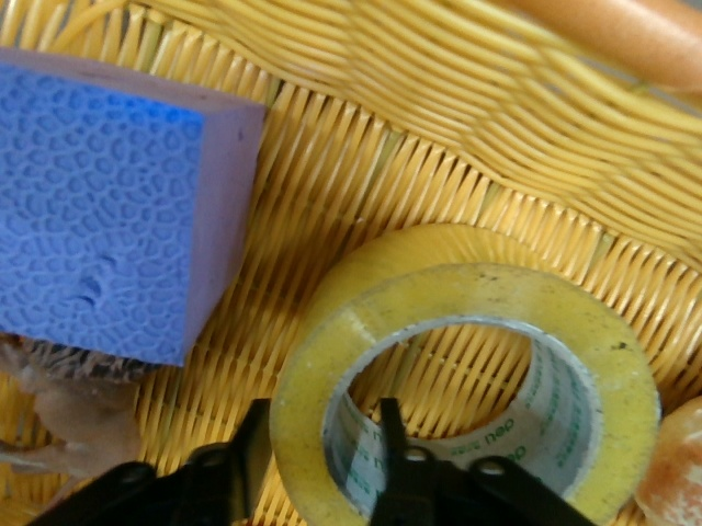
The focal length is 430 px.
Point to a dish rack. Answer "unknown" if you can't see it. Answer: unknown
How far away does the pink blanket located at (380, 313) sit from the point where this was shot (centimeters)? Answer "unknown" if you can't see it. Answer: unknown
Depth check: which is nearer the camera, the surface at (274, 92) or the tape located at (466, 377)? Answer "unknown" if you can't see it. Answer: The surface at (274, 92), by the look of it.
